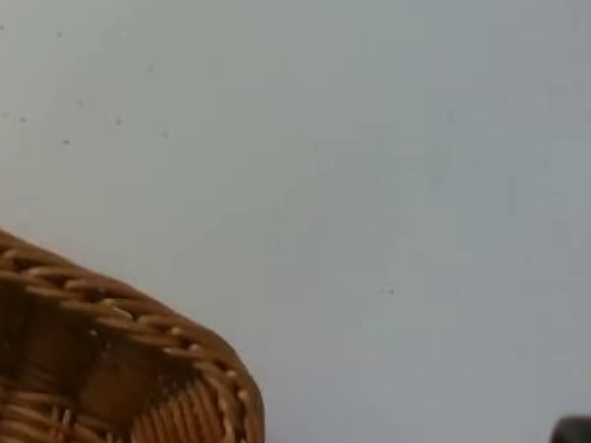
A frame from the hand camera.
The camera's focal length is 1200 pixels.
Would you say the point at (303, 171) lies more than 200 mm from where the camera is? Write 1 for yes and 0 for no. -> 1
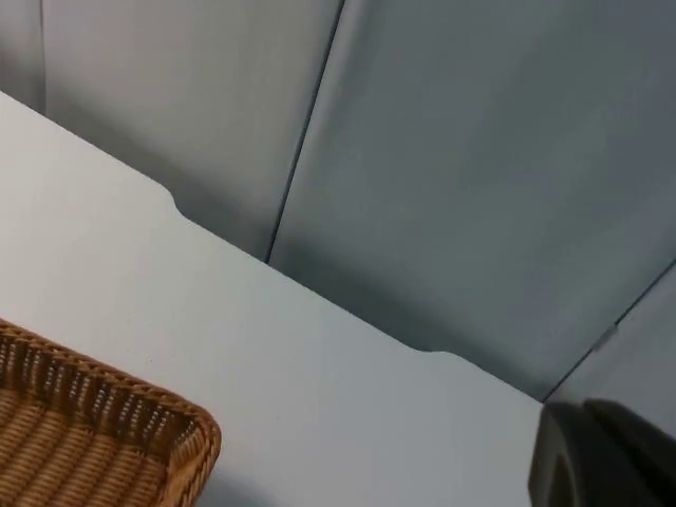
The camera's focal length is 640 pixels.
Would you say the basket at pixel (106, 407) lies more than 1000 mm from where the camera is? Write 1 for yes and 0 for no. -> 0
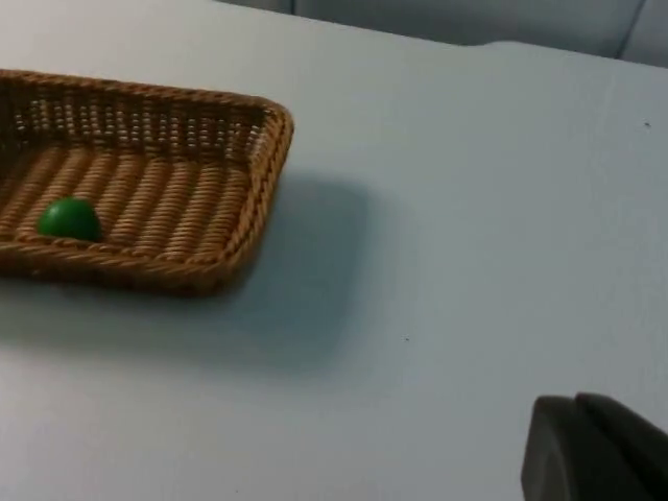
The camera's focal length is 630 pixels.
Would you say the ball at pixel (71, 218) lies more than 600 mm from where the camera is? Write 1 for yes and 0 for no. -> 0
